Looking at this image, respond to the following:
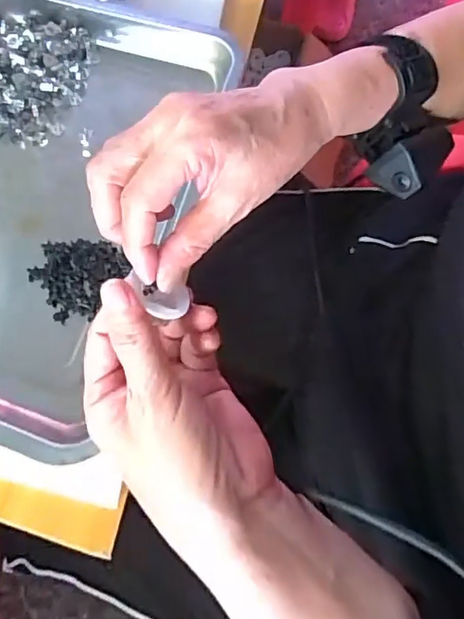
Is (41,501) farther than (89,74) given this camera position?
No

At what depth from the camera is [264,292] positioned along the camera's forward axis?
0.507 meters

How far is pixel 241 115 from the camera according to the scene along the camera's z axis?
0.810ft

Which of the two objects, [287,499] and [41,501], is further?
[41,501]

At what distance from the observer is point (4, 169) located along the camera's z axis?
418 millimetres

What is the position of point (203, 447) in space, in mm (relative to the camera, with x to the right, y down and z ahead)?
(-16, 55, 262)

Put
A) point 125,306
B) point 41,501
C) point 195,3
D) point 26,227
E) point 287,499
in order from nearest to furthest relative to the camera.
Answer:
point 125,306
point 287,499
point 41,501
point 26,227
point 195,3

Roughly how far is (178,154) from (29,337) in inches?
8.50

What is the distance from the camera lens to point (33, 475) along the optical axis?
363 millimetres

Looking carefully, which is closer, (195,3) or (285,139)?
(285,139)

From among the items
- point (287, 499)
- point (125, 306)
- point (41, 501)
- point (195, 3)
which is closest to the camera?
point (125, 306)

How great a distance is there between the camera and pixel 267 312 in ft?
1.662

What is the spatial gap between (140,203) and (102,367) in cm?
9.6

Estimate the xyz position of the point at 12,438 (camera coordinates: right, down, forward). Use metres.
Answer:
(-0.135, 0.071, 0.337)

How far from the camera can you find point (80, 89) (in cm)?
43.7

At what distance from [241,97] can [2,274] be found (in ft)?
0.790

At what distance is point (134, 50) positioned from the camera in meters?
0.447

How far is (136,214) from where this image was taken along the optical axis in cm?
24.3

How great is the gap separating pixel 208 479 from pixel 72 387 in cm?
15.9

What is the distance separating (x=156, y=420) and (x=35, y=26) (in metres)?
0.397

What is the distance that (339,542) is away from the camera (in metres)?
0.292

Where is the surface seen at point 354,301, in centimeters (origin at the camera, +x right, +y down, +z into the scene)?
(8.8, -1.5, 42.5)

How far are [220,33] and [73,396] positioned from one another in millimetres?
317
